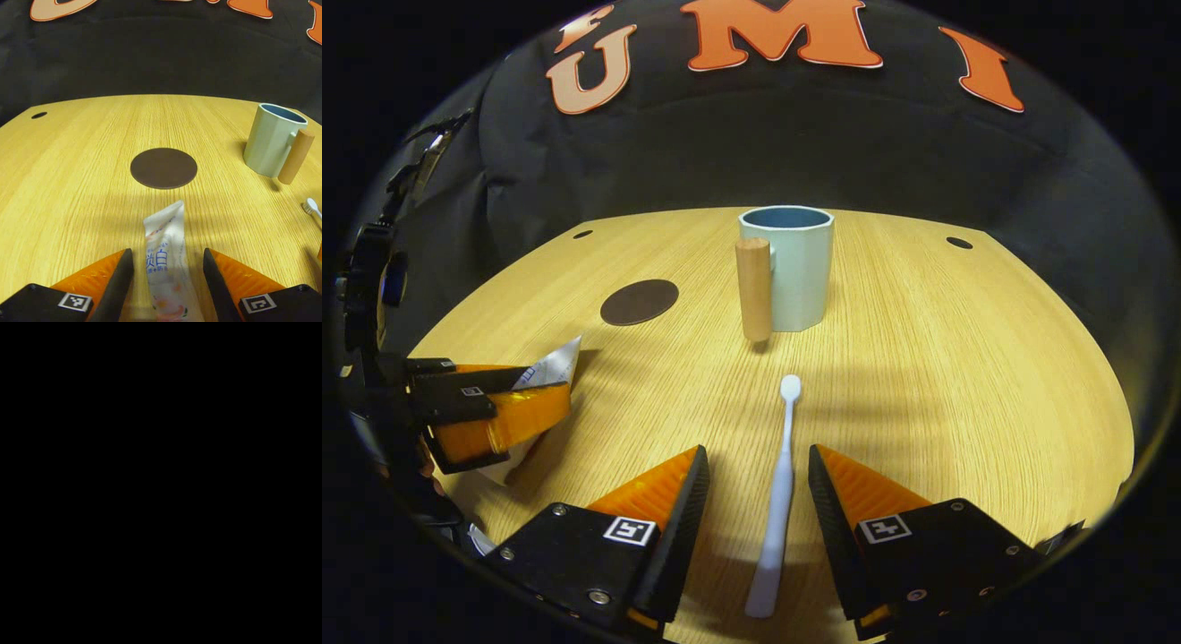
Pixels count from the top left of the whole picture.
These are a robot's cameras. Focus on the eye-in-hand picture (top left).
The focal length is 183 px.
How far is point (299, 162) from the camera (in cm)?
18.1
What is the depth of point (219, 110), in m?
0.49
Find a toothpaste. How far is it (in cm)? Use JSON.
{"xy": [167, 274], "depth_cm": 12.6}
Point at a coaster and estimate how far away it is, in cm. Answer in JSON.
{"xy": [164, 168], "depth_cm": 25.9}
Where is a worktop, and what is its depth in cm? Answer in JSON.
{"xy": [31, 194], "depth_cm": 20.5}
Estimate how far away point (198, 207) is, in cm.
20.7
